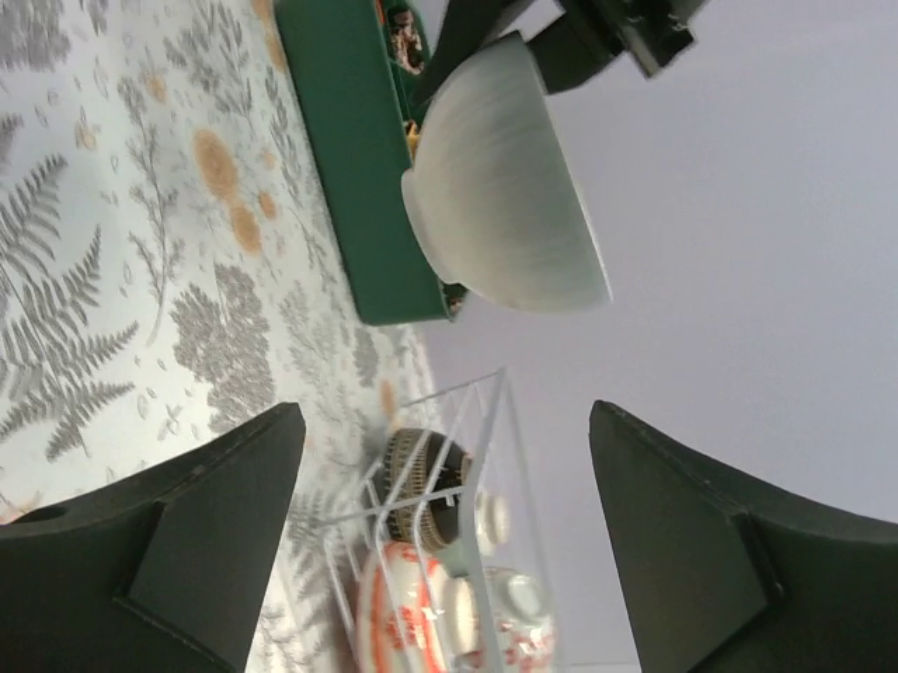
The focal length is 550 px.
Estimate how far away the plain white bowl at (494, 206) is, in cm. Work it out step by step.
Physical span ≈ 9.0 cm
Opposite edges: (451, 76), (530, 312)
Apparent span = √((530 - 451)² + (312 - 76)²) = 249 px
Depth = focal length × physical span / apparent span = 550 × 9.0 / 249 = 19.9 cm
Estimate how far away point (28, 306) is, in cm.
19.7
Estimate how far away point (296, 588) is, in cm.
33.5
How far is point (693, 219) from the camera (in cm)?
66.0
